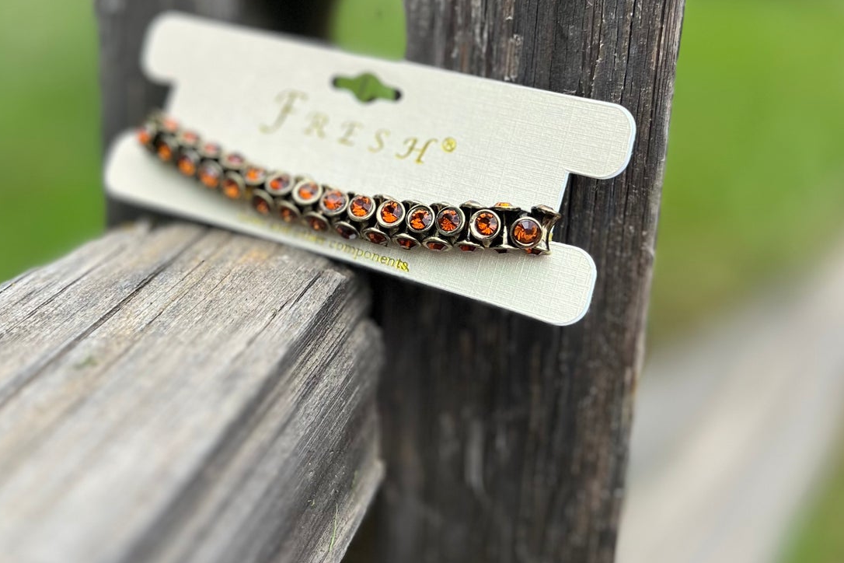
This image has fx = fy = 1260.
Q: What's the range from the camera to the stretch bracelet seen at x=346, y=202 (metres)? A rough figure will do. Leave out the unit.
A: 0.22
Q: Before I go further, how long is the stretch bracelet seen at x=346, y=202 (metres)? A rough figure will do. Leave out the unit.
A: 0.07
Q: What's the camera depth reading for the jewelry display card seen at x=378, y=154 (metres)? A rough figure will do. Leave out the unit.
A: 0.22
